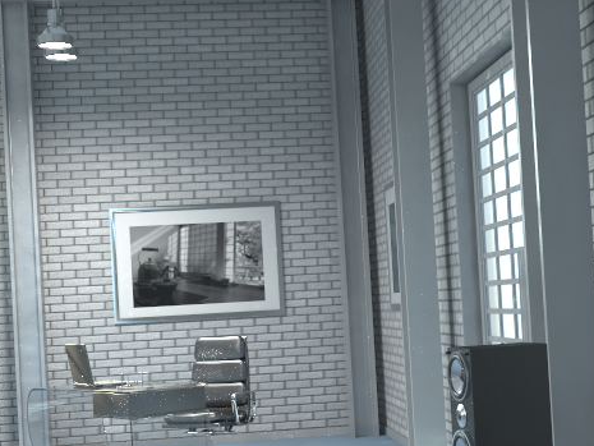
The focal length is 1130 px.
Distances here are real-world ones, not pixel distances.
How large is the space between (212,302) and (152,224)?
0.86 m

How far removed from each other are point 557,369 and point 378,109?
551 centimetres

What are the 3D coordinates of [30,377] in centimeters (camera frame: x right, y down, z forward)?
(-225, 131, 961)

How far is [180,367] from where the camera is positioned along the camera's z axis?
9938 mm

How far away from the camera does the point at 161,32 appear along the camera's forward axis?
399 inches

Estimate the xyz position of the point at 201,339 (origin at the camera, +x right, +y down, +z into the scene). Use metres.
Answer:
(-0.72, 0.88, 8.54)

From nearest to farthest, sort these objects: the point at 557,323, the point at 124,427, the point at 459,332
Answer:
1. the point at 557,323
2. the point at 459,332
3. the point at 124,427

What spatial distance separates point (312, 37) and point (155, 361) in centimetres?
320

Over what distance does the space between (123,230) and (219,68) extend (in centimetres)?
167

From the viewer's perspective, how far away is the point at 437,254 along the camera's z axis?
7.47 m

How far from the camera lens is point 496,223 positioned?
6.42 metres

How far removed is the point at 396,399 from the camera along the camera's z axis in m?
9.26

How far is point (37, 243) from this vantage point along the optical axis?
9.61 m

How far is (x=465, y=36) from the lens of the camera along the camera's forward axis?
21.3 feet

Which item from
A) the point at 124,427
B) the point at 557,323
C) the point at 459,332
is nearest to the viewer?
the point at 557,323

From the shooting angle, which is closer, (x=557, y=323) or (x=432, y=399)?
(x=557, y=323)

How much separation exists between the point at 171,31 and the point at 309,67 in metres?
1.26

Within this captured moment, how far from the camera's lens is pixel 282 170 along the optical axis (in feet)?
33.3

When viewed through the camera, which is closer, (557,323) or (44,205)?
(557,323)

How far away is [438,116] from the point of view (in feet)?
23.8

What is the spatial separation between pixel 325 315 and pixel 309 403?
0.80 m

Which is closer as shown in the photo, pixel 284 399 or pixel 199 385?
pixel 199 385

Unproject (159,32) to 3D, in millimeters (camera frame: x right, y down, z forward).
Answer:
(-1213, -1675, 10143)
